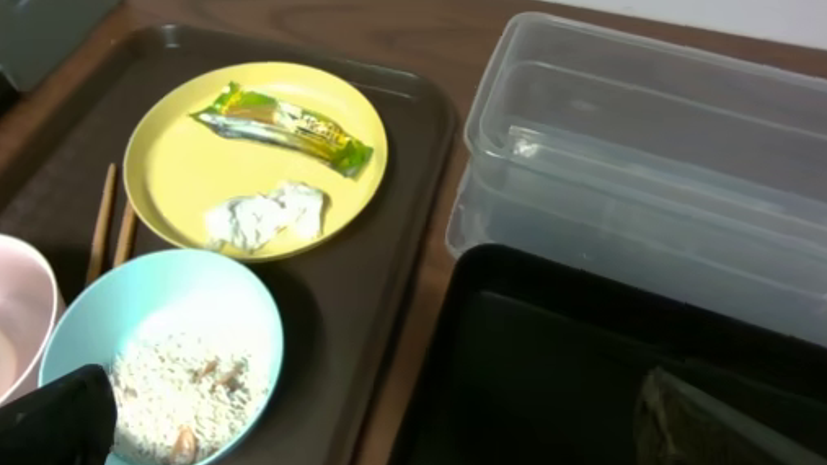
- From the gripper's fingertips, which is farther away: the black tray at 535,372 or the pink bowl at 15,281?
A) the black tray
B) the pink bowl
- B) the pink bowl
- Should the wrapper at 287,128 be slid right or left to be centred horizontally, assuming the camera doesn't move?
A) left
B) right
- B) right
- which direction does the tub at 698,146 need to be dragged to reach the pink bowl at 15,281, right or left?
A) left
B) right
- A) left
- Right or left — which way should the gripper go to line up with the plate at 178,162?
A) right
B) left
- B) left
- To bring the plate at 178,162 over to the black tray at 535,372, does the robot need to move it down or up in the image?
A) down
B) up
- A) down
